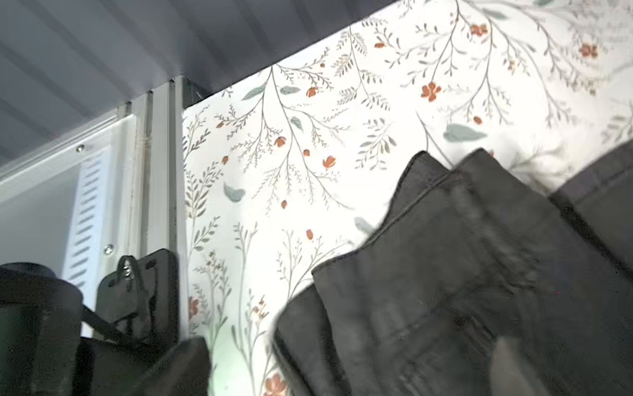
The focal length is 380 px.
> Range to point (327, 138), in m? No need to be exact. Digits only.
0.34
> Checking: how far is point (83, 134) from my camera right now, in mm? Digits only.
483
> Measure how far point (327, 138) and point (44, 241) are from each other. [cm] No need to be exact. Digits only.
30
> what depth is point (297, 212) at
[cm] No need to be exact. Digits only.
31
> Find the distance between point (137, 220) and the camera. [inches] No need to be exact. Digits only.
15
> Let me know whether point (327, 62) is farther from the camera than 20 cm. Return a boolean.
true
